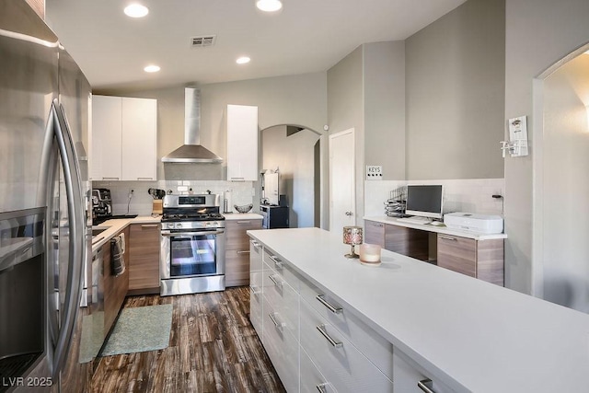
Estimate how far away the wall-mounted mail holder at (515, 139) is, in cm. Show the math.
Edges: (514, 117), (514, 157)
Actual size ≈ 34.1 cm
Size in the image = 157 - 117 = 40 px
Focal length ≈ 330 px
Depth = focal length * actual size / size in the image = 330 * 34.1 / 40 = 281.3 cm
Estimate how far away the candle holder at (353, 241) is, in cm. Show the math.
Edges: (352, 225), (352, 258)
Actual size ≈ 18.4 cm
Size in the image = 258 - 225 = 33 px
Depth = focal length * actual size / size in the image = 330 * 18.4 / 33 = 184.0 cm
